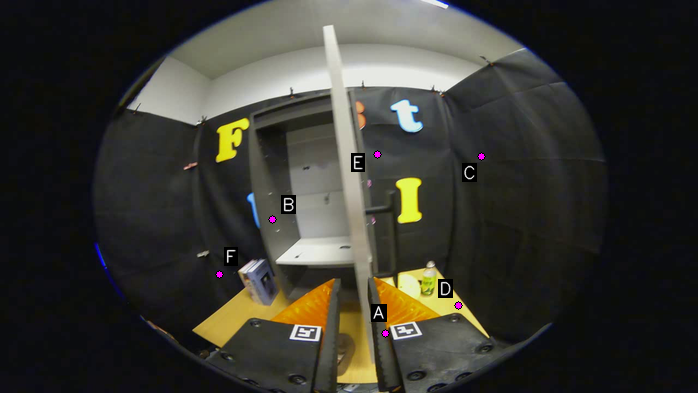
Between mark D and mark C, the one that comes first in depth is mark D.
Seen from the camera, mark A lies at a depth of 6.1 cm.
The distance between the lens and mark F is 88.3 cm.
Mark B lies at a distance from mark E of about 66.7 cm.
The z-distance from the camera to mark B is 59.8 cm.
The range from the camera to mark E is 95.3 cm.
